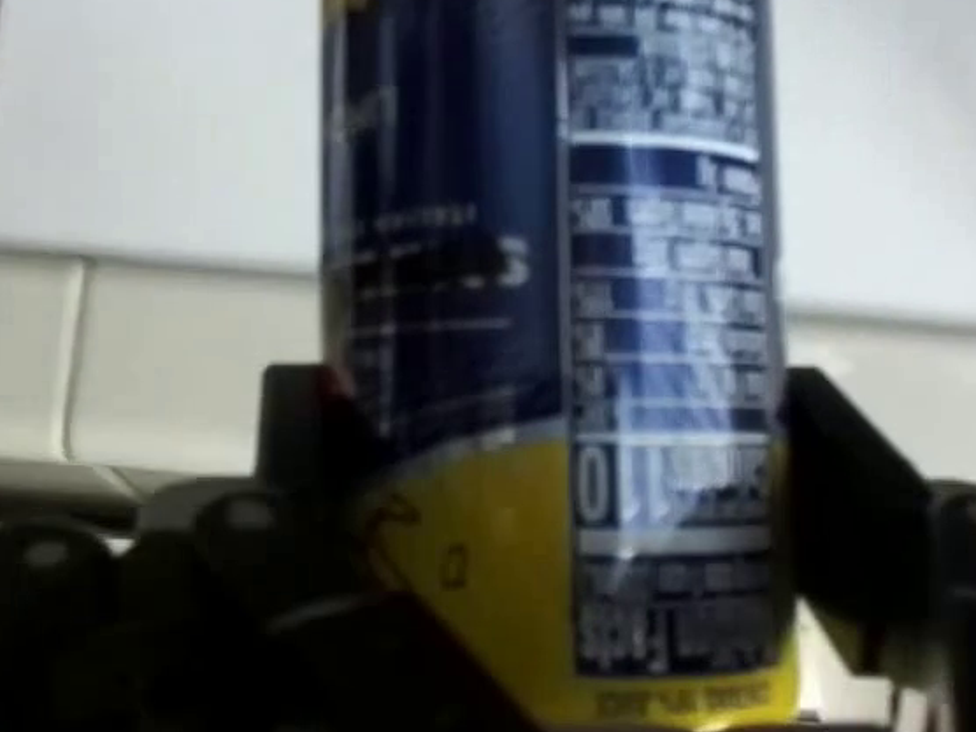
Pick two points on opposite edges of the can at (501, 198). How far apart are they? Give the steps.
Physical span ~ 5.1 cm
Endpoints: (323, 206), (776, 188)
Span in the image = sqrt((776 - 323)**2 + (206 - 188)**2) = 453 px
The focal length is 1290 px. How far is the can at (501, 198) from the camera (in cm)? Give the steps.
Depth = focal length * physical span / span in the image = 1290 * 5.1 / 453 = 14.5 cm
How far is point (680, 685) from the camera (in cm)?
13.0
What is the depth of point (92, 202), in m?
0.43
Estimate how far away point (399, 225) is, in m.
0.14
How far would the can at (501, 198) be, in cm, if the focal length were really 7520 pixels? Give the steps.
Depth = focal length * physical span / span in the image = 7520 * 5.1 / 453 = 84.7 cm
